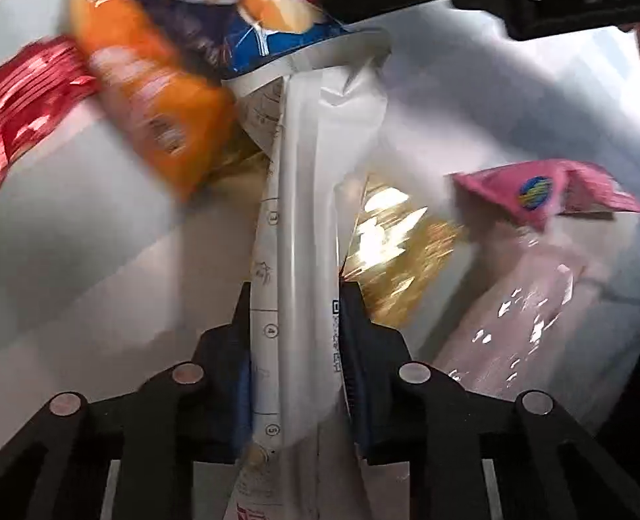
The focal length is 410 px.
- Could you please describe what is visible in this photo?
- Two black gripper fingers reach in from the bottom of the view on either side of a long white plastic wrapper with small printed diagrams. Around it on a pale surface are several shiny packets in orange, red, pink, gold and blue, along with a translucent pinkish package.
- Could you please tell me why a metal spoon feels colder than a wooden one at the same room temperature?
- Metal conducts heat away from your hand faster than wood does.
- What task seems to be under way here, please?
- The gripper seems to be picking up or placing a wrapped item among assorted packets.
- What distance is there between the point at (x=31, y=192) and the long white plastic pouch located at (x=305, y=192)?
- 4.3 inches
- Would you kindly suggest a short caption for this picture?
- Gripper among colourful wrapped packets
